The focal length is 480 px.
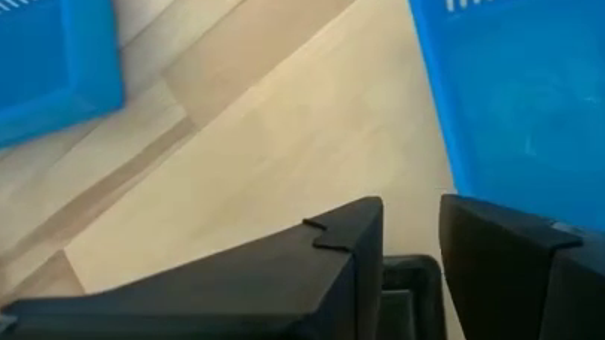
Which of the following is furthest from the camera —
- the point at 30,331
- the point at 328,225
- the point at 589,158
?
the point at 589,158

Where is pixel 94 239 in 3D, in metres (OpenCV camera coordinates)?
(-0.119, 0.039, 0.297)

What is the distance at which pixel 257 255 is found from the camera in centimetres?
6.2

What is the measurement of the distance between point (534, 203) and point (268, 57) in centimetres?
16.6

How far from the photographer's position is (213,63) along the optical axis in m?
0.292

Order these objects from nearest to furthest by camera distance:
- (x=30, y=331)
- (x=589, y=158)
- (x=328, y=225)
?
(x=30, y=331), (x=328, y=225), (x=589, y=158)

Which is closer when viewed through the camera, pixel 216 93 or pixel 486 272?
pixel 486 272

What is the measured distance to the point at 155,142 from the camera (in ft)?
0.968

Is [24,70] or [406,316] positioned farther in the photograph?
[24,70]

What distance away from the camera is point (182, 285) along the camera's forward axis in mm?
51

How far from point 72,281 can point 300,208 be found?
14.1cm

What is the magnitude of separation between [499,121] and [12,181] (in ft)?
0.960

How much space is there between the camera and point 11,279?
309mm

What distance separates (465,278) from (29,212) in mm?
297

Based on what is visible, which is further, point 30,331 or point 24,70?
point 24,70

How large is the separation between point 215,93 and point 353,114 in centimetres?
8.5

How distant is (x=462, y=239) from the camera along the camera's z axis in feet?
0.287

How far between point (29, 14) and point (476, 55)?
0.287 m

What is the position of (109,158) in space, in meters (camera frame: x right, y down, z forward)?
(-0.114, -0.007, 0.302)

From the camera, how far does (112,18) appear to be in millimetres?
313

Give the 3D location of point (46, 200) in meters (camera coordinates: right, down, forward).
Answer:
(-0.152, 0.018, 0.311)

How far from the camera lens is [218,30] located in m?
0.295

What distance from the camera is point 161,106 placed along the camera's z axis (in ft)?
0.977
